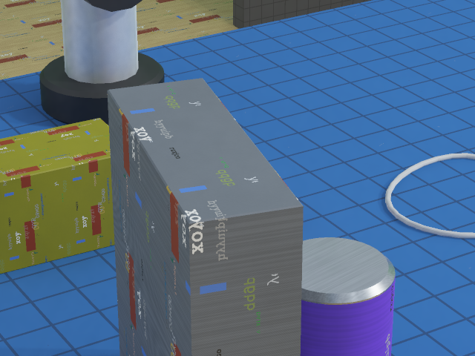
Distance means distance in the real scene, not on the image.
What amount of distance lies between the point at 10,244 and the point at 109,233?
79 mm

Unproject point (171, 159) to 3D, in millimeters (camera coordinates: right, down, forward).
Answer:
(-35, -10, 748)

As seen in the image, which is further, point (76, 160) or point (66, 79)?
point (66, 79)

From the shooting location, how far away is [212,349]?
0.72 meters

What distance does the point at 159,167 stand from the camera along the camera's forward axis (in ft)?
2.42

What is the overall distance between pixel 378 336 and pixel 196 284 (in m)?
0.16

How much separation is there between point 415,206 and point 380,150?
106 millimetres

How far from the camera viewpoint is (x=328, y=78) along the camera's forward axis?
1.36 meters

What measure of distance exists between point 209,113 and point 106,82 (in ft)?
1.57

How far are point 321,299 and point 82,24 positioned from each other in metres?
0.53

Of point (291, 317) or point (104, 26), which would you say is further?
point (104, 26)

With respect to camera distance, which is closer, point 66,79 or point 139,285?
point 139,285

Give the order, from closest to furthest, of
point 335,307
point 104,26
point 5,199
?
point 335,307
point 5,199
point 104,26

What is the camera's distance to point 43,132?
1.07 metres

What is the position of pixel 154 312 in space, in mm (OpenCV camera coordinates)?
(-47, 76, 794)

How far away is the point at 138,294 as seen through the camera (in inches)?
32.67

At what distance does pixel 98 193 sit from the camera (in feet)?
3.42

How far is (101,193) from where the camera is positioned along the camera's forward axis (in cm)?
104.4

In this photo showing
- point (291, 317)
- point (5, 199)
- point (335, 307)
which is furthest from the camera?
point (5, 199)

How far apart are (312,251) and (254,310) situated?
0.12 m

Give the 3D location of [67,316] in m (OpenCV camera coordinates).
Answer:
(-0.118, 0.097, 0.978)

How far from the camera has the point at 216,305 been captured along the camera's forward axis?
710mm

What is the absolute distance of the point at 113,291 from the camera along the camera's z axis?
1.01 metres
